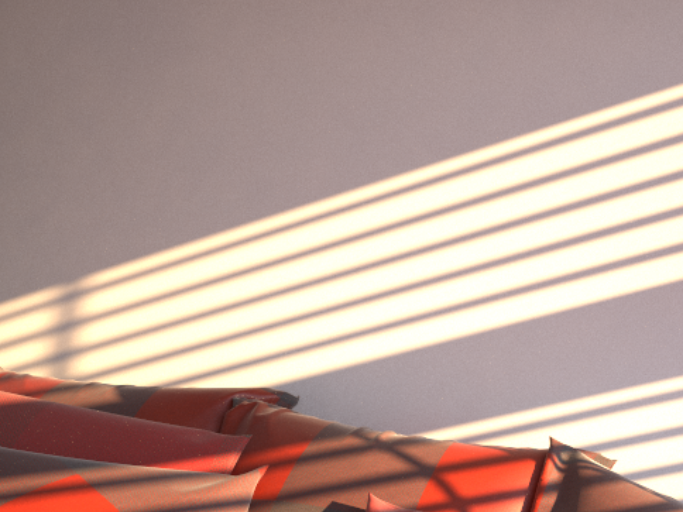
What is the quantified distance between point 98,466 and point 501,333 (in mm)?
816

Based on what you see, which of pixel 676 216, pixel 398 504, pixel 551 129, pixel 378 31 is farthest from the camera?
pixel 378 31

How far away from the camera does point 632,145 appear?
236 cm

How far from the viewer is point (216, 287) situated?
278 cm

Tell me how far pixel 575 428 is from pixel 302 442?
52 centimetres

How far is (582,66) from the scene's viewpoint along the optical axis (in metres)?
2.43

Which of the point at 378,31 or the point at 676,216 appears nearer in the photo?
the point at 676,216

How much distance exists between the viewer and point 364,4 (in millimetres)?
2690

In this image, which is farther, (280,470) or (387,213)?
(387,213)

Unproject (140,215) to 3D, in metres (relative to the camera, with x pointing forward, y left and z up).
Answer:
(2.91, 0.45, 0.09)

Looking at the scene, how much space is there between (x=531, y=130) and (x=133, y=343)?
1.04 metres

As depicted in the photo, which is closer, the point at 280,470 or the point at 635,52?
the point at 280,470

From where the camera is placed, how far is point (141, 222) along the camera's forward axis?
2.91m

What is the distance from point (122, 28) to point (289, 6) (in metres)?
0.45

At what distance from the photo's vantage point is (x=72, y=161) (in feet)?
9.94

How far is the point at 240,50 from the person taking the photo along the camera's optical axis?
283 cm

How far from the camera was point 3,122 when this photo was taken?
10.3 feet

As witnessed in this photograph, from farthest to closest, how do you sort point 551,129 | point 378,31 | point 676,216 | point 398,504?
1. point 378,31
2. point 551,129
3. point 676,216
4. point 398,504

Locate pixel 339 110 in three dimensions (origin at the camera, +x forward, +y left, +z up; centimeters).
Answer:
(269, 0, 30)

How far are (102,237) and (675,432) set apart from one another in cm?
141

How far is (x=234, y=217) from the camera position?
2.78m

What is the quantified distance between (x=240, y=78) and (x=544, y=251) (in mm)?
823

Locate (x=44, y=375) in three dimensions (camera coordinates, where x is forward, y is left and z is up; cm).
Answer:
(299, 70, -29)
